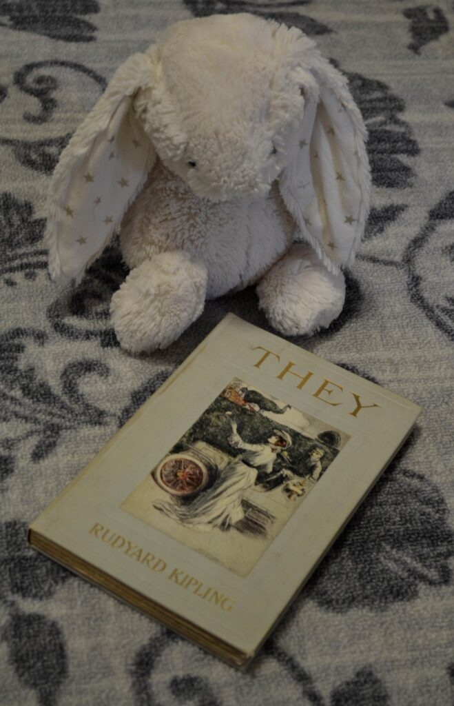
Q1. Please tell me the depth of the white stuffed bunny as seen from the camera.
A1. 79.1 centimeters

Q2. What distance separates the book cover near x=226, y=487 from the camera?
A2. 78.7 centimeters

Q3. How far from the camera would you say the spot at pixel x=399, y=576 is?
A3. 77.4 centimeters

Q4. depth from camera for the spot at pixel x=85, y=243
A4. 84.7 centimeters

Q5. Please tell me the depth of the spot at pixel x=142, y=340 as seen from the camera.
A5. 84.7 centimeters

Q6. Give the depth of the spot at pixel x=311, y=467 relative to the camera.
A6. 80.0 centimeters

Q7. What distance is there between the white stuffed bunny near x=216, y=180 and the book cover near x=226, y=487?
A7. 18.0 centimeters

